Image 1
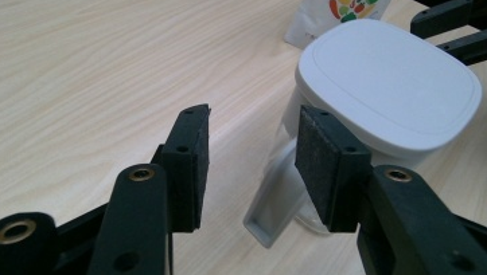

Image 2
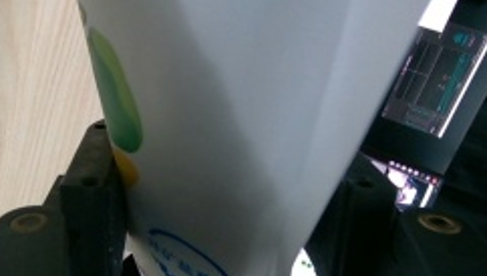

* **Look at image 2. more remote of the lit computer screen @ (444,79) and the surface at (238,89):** the lit computer screen @ (444,79)
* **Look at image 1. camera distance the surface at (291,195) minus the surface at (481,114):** -0.173 m
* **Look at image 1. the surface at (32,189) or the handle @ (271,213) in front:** the handle @ (271,213)
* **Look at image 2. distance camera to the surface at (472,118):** 1.390 m
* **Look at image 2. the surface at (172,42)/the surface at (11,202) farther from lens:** the surface at (11,202)
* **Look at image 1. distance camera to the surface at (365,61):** 0.139 m
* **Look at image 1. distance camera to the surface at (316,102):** 0.124 m
